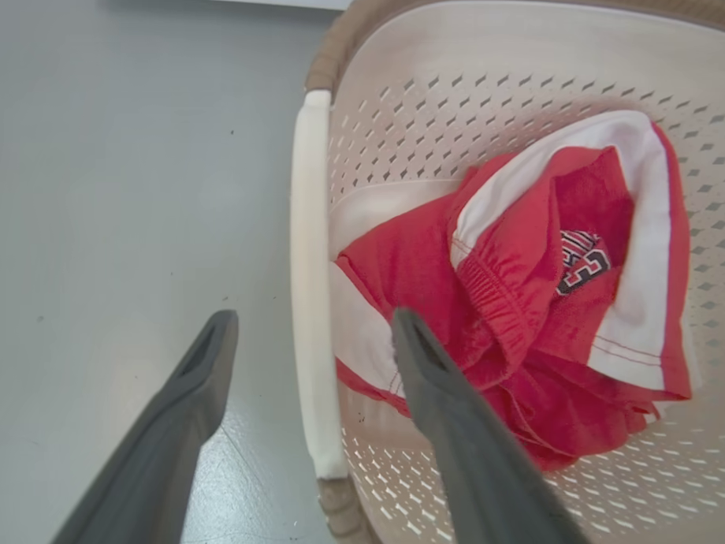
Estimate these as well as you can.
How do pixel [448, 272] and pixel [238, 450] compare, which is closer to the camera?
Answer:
pixel [448, 272]
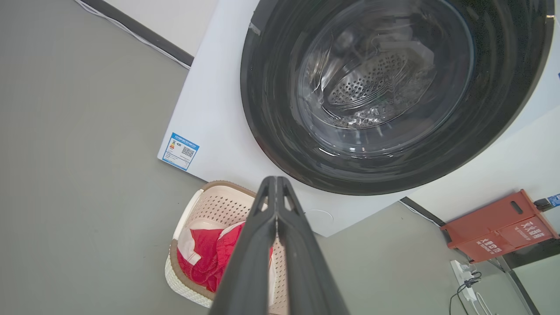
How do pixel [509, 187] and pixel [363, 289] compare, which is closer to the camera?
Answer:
pixel [363, 289]
